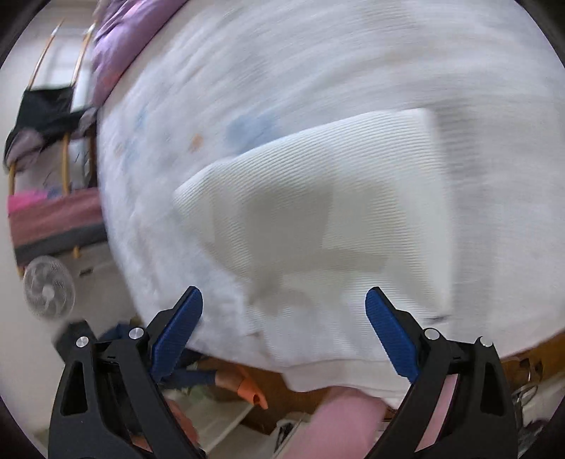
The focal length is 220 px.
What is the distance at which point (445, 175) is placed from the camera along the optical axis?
164mm

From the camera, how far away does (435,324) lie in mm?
188

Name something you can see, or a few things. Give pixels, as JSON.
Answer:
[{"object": "fan", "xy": [49, 288]}, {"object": "bed", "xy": [353, 63]}]

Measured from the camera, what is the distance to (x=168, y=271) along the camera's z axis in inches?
17.65

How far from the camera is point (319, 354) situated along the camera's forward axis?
0.870 ft

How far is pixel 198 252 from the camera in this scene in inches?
14.77

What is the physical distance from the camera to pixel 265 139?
259mm

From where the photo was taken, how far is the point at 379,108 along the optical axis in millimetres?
184

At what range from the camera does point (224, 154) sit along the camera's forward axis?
0.954 feet
